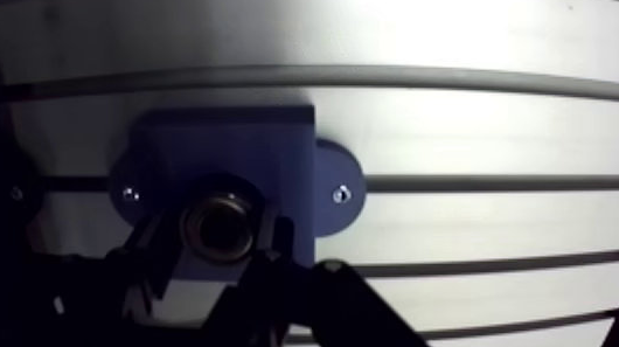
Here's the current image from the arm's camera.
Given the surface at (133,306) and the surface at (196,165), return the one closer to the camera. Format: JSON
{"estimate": "surface at (133,306)"}
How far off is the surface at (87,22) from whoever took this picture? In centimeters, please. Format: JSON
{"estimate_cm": 17.1}
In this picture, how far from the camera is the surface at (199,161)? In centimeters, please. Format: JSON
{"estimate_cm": 17.6}
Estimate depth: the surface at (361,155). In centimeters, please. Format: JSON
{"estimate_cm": 19.9}
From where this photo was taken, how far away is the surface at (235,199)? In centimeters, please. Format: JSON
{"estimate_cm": 16.9}
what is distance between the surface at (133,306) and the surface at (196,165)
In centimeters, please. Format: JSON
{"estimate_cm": 7.2}
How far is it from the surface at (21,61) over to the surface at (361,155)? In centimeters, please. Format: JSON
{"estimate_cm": 16.8}
